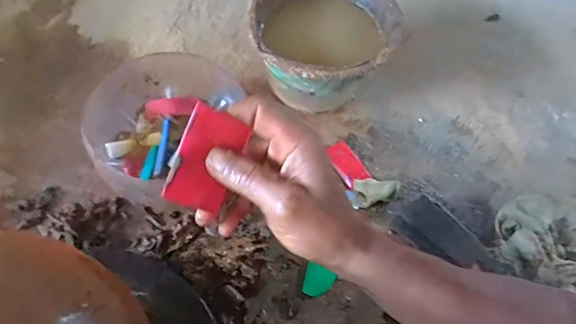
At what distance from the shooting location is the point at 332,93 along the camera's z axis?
688 millimetres

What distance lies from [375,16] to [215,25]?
34.5cm

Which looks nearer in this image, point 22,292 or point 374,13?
point 22,292

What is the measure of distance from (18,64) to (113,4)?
0.799 ft

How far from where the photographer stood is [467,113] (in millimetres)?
787

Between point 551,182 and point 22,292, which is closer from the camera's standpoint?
point 22,292

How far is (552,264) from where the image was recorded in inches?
23.56

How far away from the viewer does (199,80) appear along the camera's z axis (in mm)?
690

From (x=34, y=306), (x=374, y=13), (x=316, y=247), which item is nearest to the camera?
(x=34, y=306)

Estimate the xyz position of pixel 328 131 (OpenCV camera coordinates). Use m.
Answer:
(0.074, -0.057, 0.771)

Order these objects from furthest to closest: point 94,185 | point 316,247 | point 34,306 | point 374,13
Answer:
point 374,13, point 94,185, point 316,247, point 34,306

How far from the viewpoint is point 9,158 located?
0.657 metres

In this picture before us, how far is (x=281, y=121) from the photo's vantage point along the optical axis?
0.957ft

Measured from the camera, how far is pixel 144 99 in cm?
71.1

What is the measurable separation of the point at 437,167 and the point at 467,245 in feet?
0.497

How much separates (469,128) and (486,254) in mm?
251

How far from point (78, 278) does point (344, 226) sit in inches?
7.16

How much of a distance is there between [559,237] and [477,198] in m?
0.125

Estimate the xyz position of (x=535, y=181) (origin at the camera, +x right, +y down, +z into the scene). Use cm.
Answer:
(43.2, 3.3, 75.7)

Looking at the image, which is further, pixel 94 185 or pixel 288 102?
pixel 288 102

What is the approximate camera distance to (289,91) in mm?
713

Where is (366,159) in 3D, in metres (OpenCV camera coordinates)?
(0.137, -0.005, 0.740)

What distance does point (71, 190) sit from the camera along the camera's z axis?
0.657m
